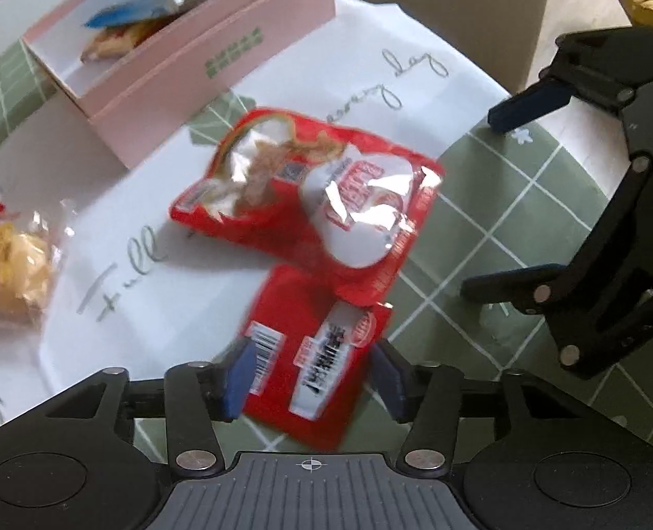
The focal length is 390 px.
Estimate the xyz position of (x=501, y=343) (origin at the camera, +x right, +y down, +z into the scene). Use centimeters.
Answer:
(8.2, 3.7, 16.6)

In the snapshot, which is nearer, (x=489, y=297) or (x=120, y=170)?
(x=489, y=297)

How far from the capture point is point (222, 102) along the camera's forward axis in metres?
0.234

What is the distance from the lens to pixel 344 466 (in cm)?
6.2

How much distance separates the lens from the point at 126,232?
203mm

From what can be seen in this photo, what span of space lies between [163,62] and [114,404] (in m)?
0.188

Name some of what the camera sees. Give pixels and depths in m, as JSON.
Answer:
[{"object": "small red snack packet", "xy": [308, 357], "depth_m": 0.164}, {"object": "large red snack pouch", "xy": [308, 191], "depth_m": 0.174}]

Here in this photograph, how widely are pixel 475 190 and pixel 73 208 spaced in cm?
24.6

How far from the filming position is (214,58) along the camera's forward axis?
20.9 centimetres

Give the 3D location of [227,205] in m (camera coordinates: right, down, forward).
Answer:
(-0.048, -0.029, 0.182)

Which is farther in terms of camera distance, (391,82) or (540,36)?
(540,36)

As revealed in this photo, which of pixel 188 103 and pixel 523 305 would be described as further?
pixel 188 103

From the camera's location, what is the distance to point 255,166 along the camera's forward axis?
0.187m

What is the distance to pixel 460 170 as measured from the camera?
7.91 inches

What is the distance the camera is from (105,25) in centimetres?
24.0

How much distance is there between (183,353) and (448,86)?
22.4 cm

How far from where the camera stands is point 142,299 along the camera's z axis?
0.187 m

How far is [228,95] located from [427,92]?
0.130 metres
